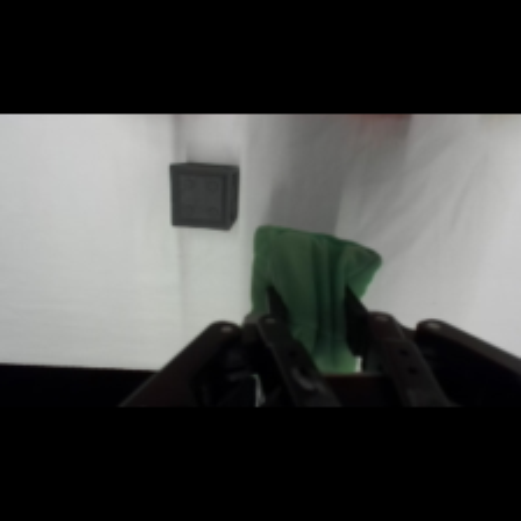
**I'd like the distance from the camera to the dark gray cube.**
I'd say 25.8 cm.

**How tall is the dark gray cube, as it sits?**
I'd say 4.9 cm.

